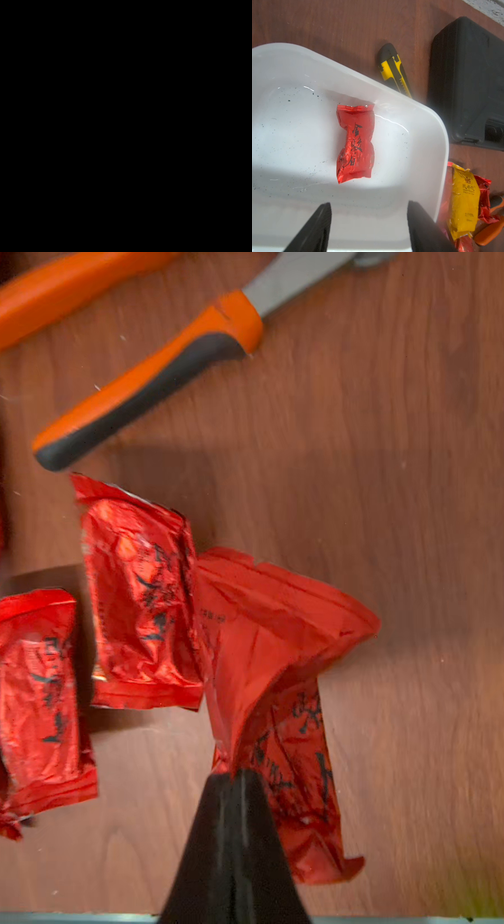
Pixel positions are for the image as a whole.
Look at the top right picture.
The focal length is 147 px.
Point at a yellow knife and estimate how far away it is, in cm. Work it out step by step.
Position in the image: (393, 68)
Opposite edges: (382, 77), (403, 68)
Size in pixels = sqrt((403 - 382)^2 + (77 - 68)^2) = 23 px
Actual size ≈ 3.8 cm
Distance from the camera = focal length * actual size / size in pixels = 147 * 3.8 / 23 = 24.3 cm
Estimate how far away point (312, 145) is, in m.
0.20
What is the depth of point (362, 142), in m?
0.18
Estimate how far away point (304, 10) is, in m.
0.20
